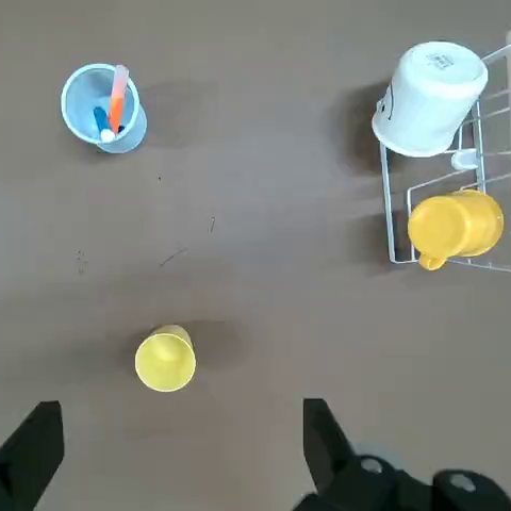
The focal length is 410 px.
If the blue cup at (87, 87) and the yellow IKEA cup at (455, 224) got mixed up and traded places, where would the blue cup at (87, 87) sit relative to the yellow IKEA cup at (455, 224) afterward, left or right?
right
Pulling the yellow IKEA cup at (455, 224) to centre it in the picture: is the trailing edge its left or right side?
right
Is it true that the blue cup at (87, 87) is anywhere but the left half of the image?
no
